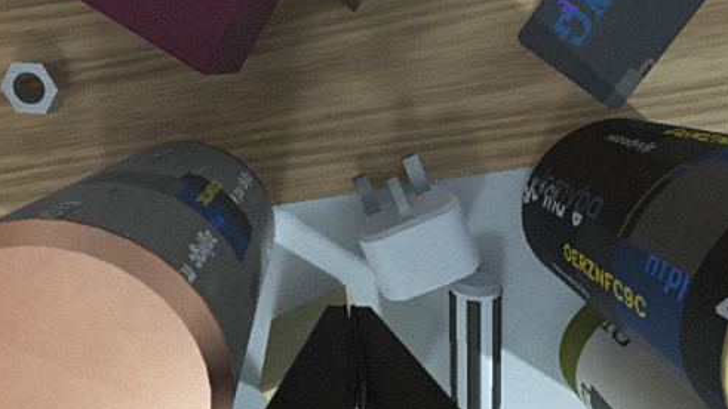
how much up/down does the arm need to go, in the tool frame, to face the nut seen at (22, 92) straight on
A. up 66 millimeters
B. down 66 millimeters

A

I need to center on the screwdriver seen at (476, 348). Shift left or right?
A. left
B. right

B

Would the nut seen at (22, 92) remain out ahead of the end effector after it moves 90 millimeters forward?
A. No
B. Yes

A

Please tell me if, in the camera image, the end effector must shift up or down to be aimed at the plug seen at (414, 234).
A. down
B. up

B

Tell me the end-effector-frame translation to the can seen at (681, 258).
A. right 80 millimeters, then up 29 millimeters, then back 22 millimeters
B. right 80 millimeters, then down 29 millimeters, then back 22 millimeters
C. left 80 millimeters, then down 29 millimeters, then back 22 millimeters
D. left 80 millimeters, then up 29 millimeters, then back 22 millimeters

A

